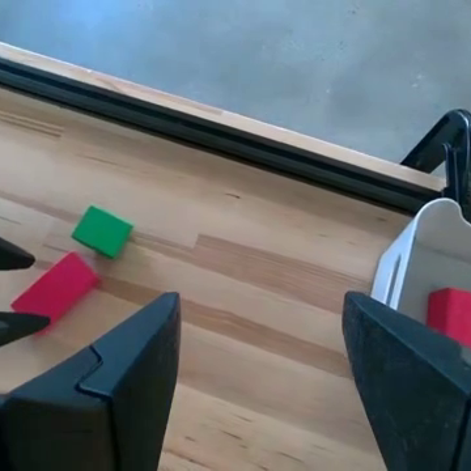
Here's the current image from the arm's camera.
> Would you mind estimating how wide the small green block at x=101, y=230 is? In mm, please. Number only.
40
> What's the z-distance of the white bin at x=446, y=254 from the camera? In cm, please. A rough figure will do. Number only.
34
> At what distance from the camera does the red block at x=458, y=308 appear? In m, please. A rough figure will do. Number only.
0.31
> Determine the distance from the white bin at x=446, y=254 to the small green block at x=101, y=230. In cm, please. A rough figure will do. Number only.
28
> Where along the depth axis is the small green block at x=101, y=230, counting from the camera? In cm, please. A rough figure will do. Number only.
33
